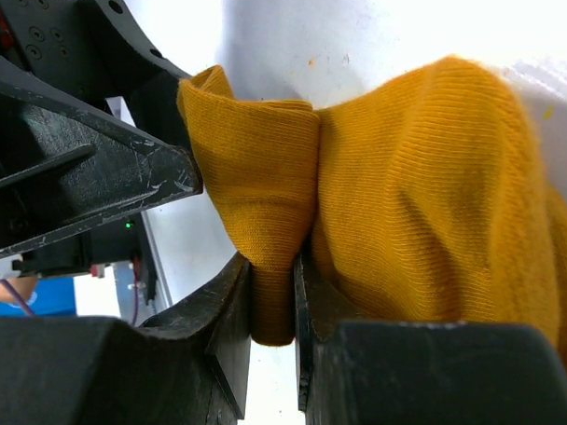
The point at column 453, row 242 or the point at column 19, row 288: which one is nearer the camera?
The point at column 453, row 242
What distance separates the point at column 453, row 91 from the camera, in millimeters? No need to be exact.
Roughly 72 mm
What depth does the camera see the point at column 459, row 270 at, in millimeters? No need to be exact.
Roughly 79 mm
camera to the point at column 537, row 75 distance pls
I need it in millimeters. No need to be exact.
Roughly 73 mm
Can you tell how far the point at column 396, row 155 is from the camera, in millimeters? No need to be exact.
Roughly 84 mm
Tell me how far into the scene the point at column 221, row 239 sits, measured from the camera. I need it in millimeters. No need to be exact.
Roughly 247 mm
